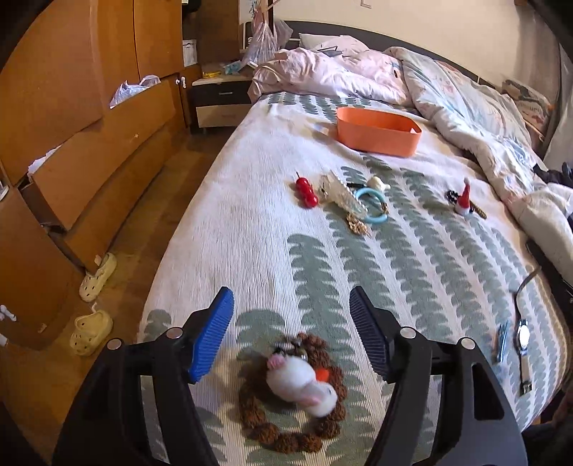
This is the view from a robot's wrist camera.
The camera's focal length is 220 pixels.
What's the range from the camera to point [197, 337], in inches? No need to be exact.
3 in, roughly.

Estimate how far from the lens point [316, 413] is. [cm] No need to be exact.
That's 12 cm.

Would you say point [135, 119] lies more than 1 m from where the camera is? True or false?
False.

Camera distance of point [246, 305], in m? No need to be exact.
0.21 m, roughly.

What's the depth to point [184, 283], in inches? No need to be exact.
The depth is 9 in.

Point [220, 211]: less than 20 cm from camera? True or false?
False.

